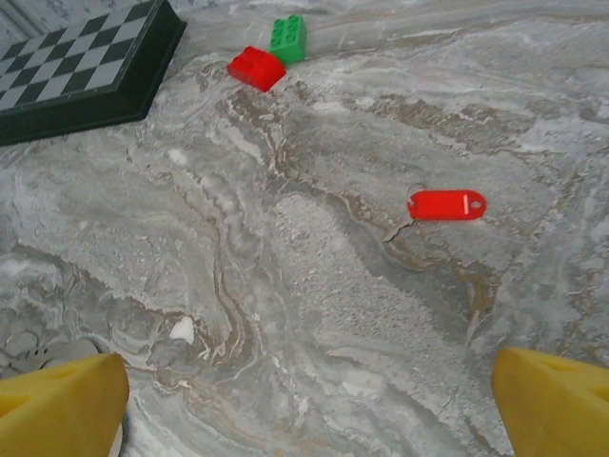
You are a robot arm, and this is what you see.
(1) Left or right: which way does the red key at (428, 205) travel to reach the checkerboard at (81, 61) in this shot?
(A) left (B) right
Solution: (A)
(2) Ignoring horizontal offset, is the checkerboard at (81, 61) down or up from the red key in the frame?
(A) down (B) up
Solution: (B)
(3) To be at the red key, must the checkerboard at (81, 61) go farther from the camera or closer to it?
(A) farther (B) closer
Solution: (B)
